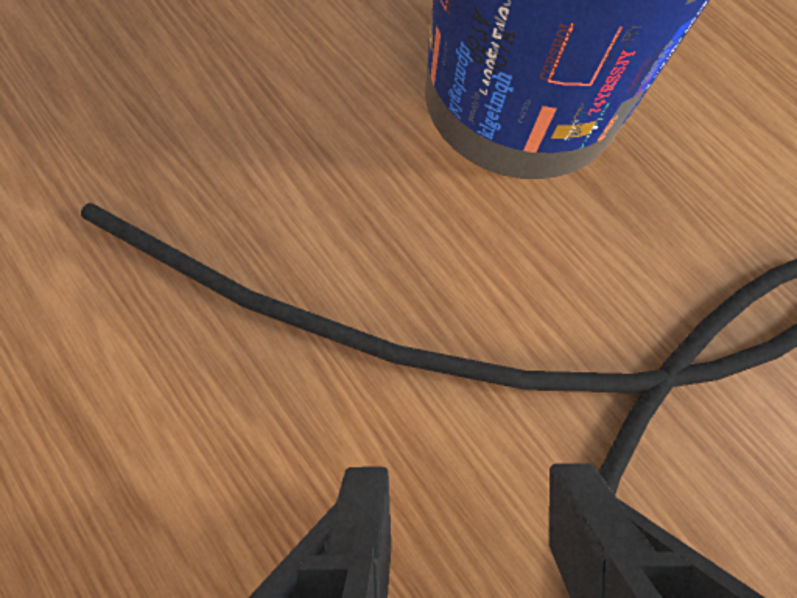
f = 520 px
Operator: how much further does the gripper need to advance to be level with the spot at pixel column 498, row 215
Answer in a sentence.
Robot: The along-axis distance from the fingertips to the spot at pixel column 498, row 215 works out to 2.5 in.
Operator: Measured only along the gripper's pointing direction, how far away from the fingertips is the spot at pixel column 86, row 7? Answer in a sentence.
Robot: The along-axis distance from the fingertips to the spot at pixel column 86, row 7 works out to 3.6 in.
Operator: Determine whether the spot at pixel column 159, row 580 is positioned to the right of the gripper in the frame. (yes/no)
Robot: No
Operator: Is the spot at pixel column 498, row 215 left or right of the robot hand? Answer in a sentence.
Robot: To bring the tool in line with the spot at pixel column 498, row 215, nudge it right.
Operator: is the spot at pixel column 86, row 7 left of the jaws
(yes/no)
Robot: Yes
